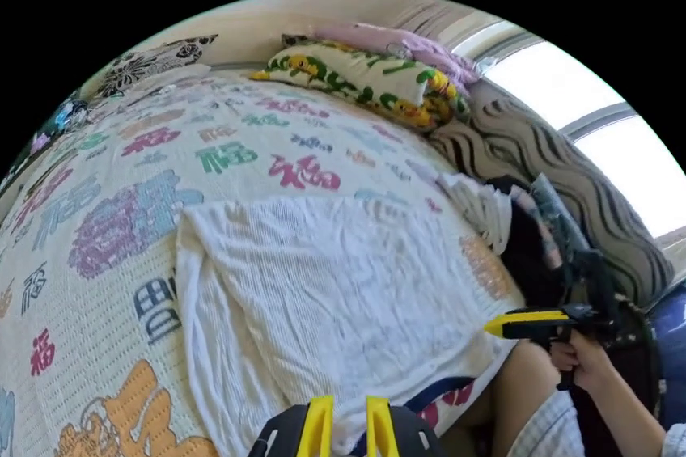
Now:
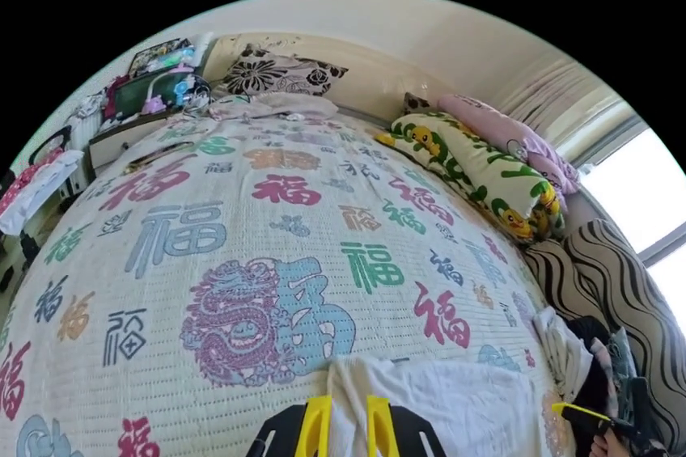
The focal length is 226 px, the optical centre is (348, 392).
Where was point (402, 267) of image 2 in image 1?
[257, 149]
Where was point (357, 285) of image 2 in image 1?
[208, 171]
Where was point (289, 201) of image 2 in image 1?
[151, 146]
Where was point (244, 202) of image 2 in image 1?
[115, 163]
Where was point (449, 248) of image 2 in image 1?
[318, 131]
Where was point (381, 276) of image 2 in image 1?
[233, 160]
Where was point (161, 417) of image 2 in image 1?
[55, 322]
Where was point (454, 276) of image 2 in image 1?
[320, 146]
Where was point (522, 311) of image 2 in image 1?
[421, 172]
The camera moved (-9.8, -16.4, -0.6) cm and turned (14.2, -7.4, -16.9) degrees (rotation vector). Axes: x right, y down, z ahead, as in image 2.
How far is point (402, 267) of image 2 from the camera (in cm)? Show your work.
In image 1: (257, 149)
Lens distortion: too large to triangulate
Depth by eye ≈ 36.1 cm
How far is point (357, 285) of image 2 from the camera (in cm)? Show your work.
In image 1: (208, 171)
Lens distortion: too large to triangulate
Depth by eye ≈ 31.3 cm
